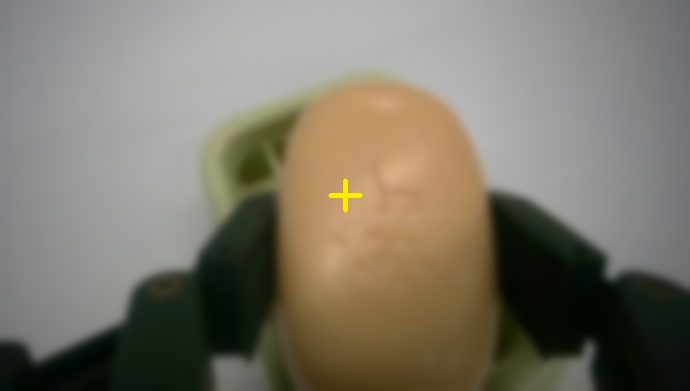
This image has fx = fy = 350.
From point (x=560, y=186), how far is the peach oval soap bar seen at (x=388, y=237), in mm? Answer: roughly 119 mm
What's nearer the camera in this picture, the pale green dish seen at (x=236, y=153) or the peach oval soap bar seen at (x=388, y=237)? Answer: Looks like the peach oval soap bar.
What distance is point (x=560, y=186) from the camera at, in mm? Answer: About 156 mm from the camera.
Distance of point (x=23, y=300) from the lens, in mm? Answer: Its depth is about 134 mm.
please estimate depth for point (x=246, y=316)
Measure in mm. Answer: Its depth is about 71 mm.
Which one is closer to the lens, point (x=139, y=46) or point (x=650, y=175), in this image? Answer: That would be point (x=650, y=175).
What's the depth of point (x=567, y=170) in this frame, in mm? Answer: The camera is 159 mm from point (x=567, y=170).
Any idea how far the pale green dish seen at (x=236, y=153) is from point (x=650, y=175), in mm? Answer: Looks like 181 mm.
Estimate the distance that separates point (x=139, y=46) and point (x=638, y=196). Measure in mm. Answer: I get 253 mm.
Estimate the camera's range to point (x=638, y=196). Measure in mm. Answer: Around 155 mm.
